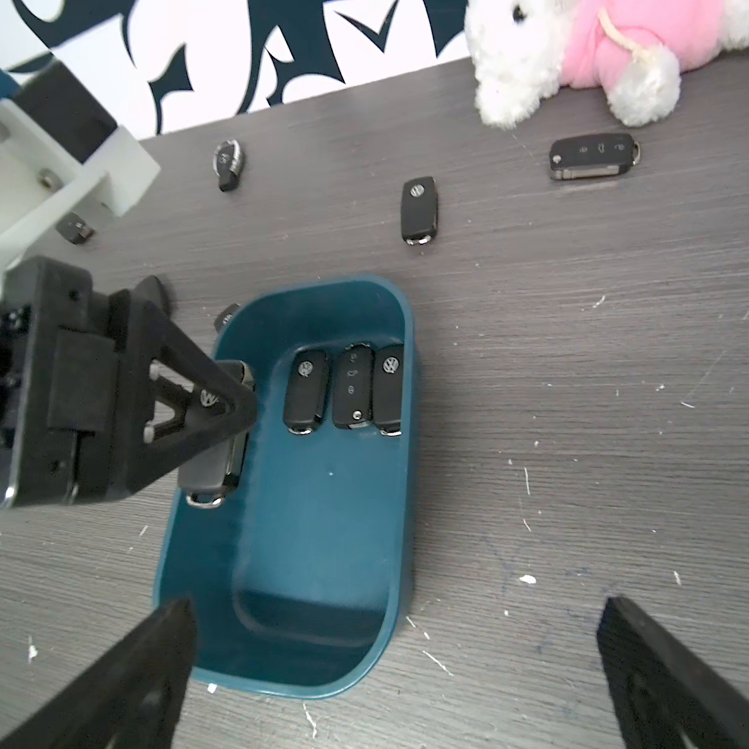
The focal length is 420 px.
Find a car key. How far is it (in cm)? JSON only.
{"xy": [354, 365], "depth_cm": 33.3}
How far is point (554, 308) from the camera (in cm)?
32.4
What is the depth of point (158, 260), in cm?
52.7
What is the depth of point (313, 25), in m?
0.507
